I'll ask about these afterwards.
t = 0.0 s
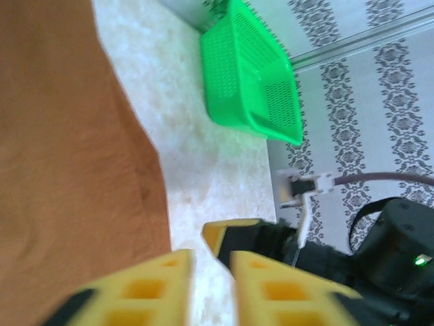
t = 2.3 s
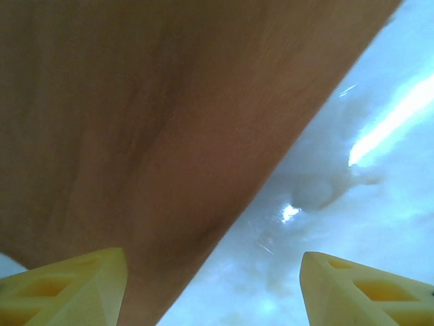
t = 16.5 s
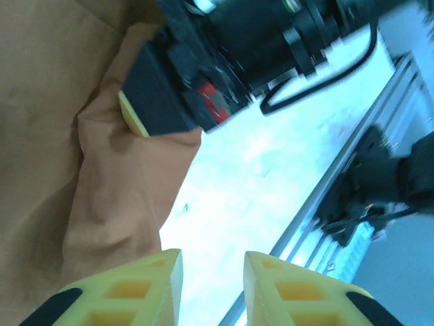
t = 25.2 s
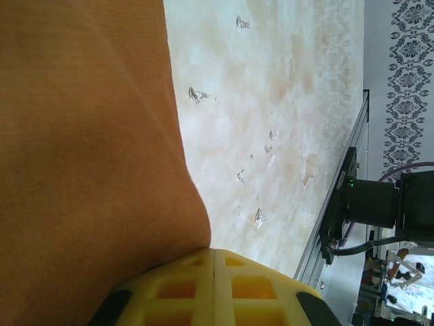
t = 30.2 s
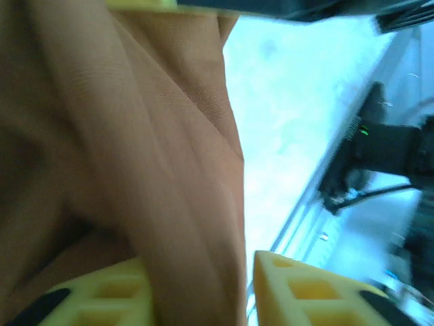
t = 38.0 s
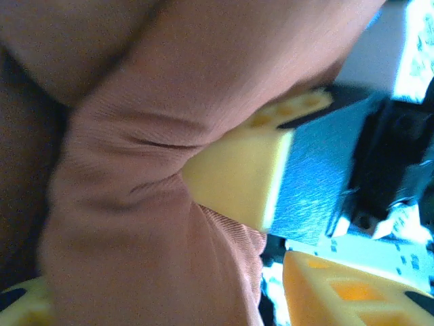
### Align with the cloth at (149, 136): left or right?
left

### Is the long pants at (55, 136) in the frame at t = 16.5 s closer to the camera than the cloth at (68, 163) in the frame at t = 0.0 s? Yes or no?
Yes.

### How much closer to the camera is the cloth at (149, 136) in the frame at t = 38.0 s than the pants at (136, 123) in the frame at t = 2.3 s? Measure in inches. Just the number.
1.8

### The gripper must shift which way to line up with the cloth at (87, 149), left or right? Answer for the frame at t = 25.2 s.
left

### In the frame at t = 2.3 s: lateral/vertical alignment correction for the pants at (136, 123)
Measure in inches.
1.3 to the left / 1.5 up

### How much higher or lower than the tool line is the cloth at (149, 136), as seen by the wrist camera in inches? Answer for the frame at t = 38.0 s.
1.9 up

